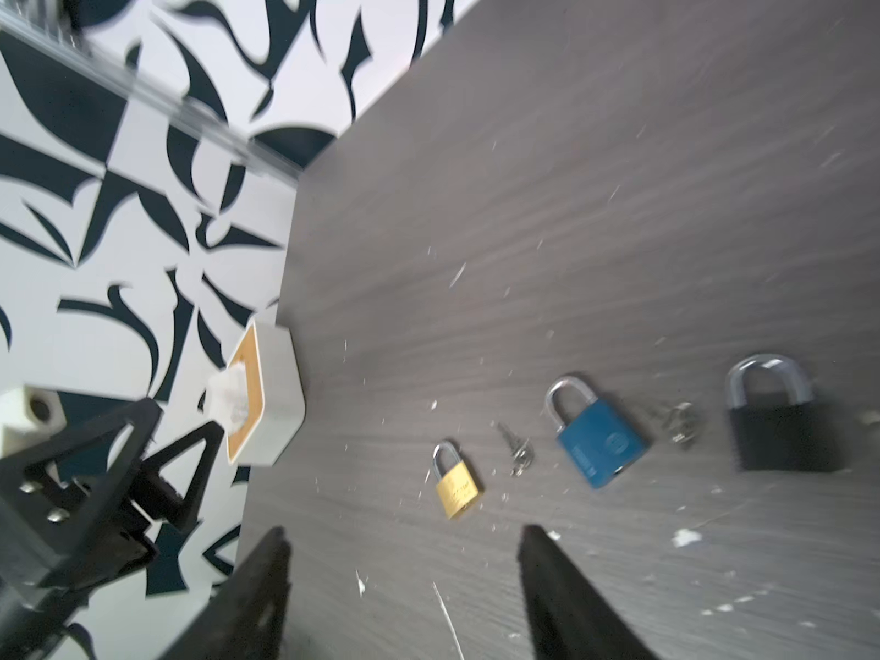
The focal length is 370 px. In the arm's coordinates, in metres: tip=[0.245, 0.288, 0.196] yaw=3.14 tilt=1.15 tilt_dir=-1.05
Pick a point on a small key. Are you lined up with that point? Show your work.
Small key: pixel (520, 445)
Going straight down, the gripper lands at: (646, 529)
Error right in the picture ≈ -0.069 m
Error up in the picture ≈ 0.051 m
Picture right, in the arm's axes = (cos(yaw), sin(yaw)) = (cos(3.14), sin(3.14)) = (-1.000, 0.002)
Picture up, in the arm's axes = (-sin(yaw), cos(yaw)) = (-0.002, -1.000)
Move = error right × picture right + error up × picture up = -0.069 × (-1.000, 0.002) + 0.051 × (-0.002, -1.000) = (0.069, -0.051) m
New position = tip + move = (0.245, 0.288) + (0.069, -0.051) = (0.314, 0.237) m
Distance to move = √(0.069² + (-0.051)²) = 0.086 m
Lined up (within 0.02 m)? 0.086 ≥ 0.02, so no
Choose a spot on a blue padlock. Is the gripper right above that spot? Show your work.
Blue padlock: pixel (601, 441)
Going straight down, the gripper lands at: (646, 529)
Error right in the picture ≈ -0.008 m
Error up in the picture ≈ 0.045 m
Picture right, in the arm's axes = (cos(yaw), sin(yaw)) = (cos(3.14), sin(3.14)) = (-1.000, 0.002)
Picture up, in the arm's axes = (-sin(yaw), cos(yaw)) = (-0.002, -1.000)
Move = error right × picture right + error up × picture up = -0.008 × (-1.000, 0.002) + 0.045 × (-0.002, -1.000) = (0.008, -0.045) m
New position = tip + move = (0.245, 0.288) + (0.008, -0.045) = (0.253, 0.243) m
Distance to move = √(0.008² + (-0.045)²) = 0.046 m
Lined up (within 0.02 m)? 0.046 ≥ 0.02, so no
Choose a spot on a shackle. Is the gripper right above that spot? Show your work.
Shackle: pixel (780, 365)
Going straight down, the gripper lands at: (646, 529)
Error right in the picture ≈ 0.078 m
Error up in the picture ≈ 0.069 m
Picture right, in the arm's axes = (cos(yaw), sin(yaw)) = (cos(3.14), sin(3.14)) = (-1.000, 0.002)
Picture up, in the arm's axes = (-sin(yaw), cos(yaw)) = (-0.002, -1.000)
Move = error right × picture right + error up × picture up = 0.078 × (-1.000, 0.002) + 0.069 × (-0.002, -1.000) = (-0.078, -0.069) m
New position = tip + move = (0.245, 0.288) + (-0.078, -0.069) = (0.167, 0.219) m
Distance to move = √((-0.078)² + (-0.069)²) = 0.104 m
Lined up (within 0.02 m)? 0.104 ≥ 0.02, so no
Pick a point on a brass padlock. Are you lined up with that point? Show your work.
Brass padlock: pixel (457, 489)
Going straight down, the gripper lands at: (646, 529)
Error right in the picture ≈ -0.127 m
Error up in the picture ≈ 0.027 m
Picture right, in the arm's axes = (cos(yaw), sin(yaw)) = (cos(3.14), sin(3.14)) = (-1.000, 0.002)
Picture up, in the arm's axes = (-sin(yaw), cos(yaw)) = (-0.002, -1.000)
Move = error right × picture right + error up × picture up = -0.127 × (-1.000, 0.002) + 0.027 × (-0.002, -1.000) = (0.127, -0.027) m
New position = tip + move = (0.245, 0.288) + (0.127, -0.027) = (0.372, 0.261) m
Distance to move = √(0.127² + (-0.027)²) = 0.130 m
Lined up (within 0.02 m)? 0.130 ≥ 0.02, so no
